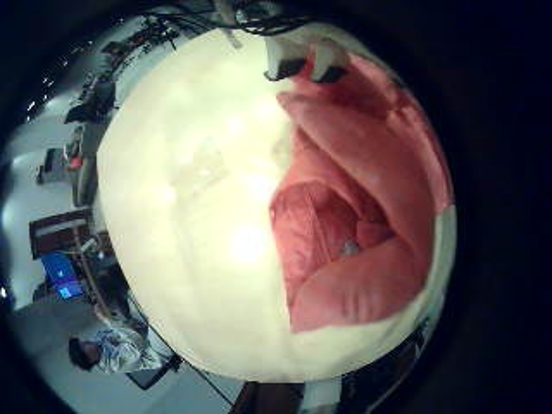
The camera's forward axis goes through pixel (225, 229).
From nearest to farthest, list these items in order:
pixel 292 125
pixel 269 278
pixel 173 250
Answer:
pixel 292 125 < pixel 269 278 < pixel 173 250

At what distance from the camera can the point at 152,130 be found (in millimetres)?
145

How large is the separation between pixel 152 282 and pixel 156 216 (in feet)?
0.43

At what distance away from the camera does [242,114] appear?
9.6cm

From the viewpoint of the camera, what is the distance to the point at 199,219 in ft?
0.46

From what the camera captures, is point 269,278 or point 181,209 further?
point 181,209

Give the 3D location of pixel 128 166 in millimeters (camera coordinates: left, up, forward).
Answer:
(176, 115, 183)

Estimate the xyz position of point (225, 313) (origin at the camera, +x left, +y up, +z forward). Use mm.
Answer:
(1, -112, 154)

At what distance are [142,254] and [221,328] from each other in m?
0.18

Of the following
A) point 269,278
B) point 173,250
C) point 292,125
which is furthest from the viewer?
point 173,250

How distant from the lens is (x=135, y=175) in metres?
0.18

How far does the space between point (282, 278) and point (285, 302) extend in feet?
0.10

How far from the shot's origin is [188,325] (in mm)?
199

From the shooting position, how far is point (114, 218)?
9.48 inches

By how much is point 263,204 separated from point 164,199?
0.402ft

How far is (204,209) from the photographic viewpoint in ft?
0.44

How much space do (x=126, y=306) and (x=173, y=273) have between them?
1.76 meters

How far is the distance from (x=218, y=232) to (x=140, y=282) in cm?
23.8

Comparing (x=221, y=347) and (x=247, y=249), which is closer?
(x=247, y=249)

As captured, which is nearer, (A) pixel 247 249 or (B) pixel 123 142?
(A) pixel 247 249

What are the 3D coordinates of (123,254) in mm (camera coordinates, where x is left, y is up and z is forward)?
(243, -59, 252)

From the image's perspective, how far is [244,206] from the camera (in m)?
0.12

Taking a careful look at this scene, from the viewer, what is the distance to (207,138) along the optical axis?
0.12 metres
